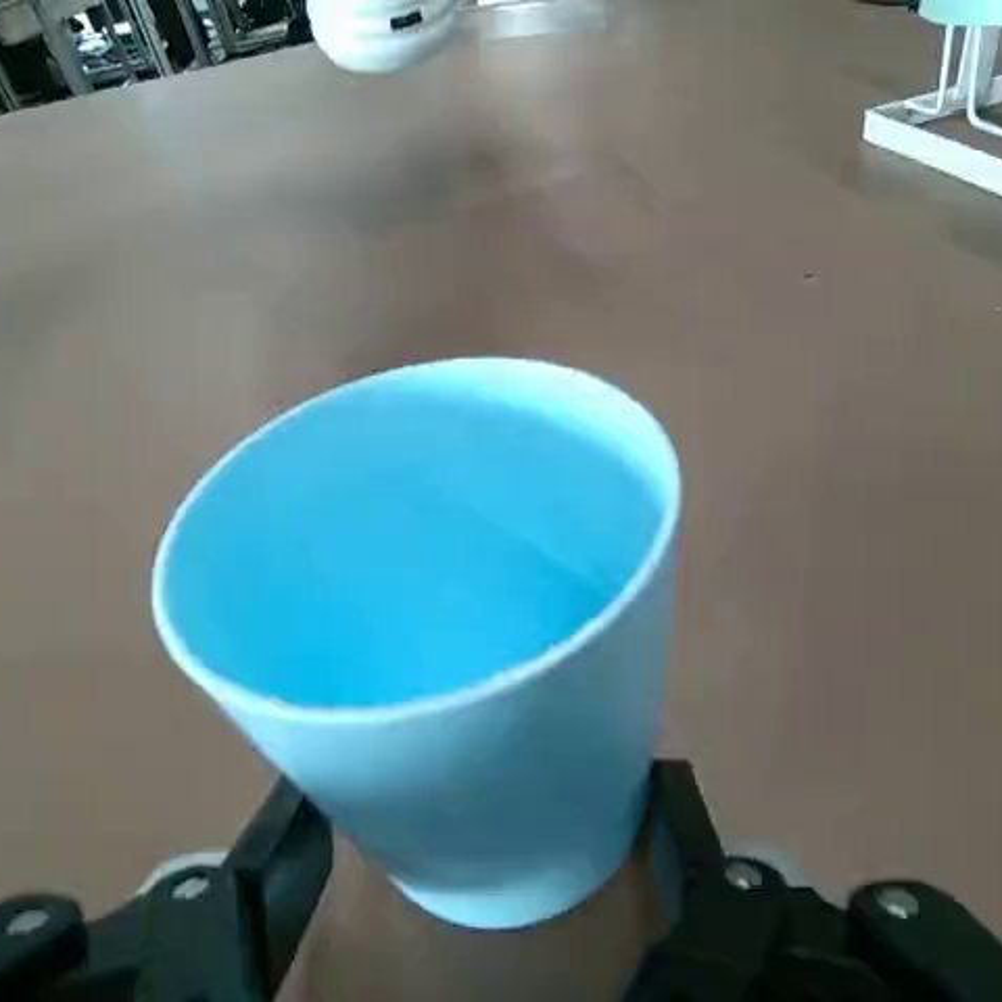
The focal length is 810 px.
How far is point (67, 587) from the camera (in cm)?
25.0
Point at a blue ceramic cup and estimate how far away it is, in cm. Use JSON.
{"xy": [414, 583], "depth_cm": 15.3}
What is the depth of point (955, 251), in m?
0.327
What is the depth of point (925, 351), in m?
0.275
